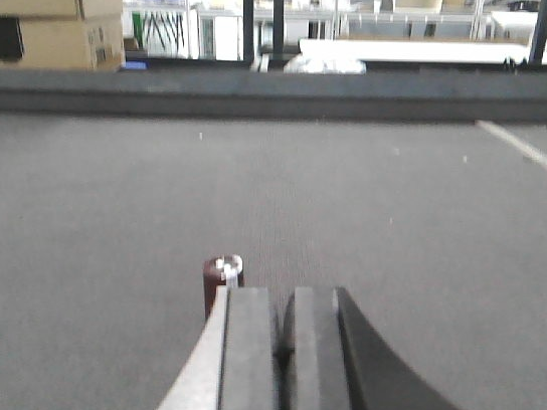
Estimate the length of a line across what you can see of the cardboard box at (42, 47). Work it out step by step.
Physical span ≈ 8.4 cm
Endpoints: (42, 19), (42, 67)
Span in the image = 67 − 19 = 48 px
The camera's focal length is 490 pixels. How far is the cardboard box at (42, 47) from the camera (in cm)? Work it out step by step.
Distance = focal length × physical span ÷ span in the image = 490 × 8.4 ÷ 48 = 85.8 cm
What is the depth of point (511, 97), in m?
0.883
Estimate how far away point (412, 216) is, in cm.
53.5
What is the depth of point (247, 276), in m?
0.423
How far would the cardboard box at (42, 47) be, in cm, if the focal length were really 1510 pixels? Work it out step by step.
Distance = focal length × physical span ÷ span in the image = 1510 × 8.4 ÷ 48 = 264.2 cm
